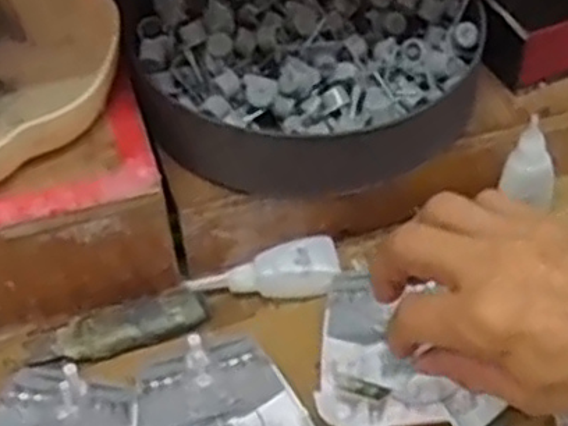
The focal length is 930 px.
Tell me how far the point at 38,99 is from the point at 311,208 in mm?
171

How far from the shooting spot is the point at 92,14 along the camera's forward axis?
1.875ft

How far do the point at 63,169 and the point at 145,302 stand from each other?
0.298 feet

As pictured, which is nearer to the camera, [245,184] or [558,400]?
[558,400]

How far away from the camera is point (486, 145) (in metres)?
0.566

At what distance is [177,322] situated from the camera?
536 millimetres

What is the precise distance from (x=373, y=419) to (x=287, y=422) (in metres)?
0.045

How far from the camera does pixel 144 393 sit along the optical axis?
0.499 m

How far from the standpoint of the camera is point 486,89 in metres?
0.588

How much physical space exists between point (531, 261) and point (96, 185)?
239 millimetres

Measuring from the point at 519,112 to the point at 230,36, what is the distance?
185 millimetres

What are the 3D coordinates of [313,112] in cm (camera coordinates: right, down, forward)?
(1.8, -5.9, 54.0)

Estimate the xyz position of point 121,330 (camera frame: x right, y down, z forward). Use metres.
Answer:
(-0.092, 0.067, 0.531)

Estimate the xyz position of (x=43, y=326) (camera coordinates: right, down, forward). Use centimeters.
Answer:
(-14.0, 6.6, 54.8)

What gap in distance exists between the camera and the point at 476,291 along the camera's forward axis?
0.378 metres

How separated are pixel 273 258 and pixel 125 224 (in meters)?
0.092

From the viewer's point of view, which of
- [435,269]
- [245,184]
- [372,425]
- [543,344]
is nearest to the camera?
[543,344]

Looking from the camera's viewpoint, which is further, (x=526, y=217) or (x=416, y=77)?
(x=416, y=77)

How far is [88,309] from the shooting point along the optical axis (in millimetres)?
550

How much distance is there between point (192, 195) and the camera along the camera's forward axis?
53.9 cm

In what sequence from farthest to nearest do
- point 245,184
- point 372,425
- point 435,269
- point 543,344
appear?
point 245,184
point 372,425
point 435,269
point 543,344

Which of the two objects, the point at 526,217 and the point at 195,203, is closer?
the point at 526,217

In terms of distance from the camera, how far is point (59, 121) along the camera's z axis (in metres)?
0.500
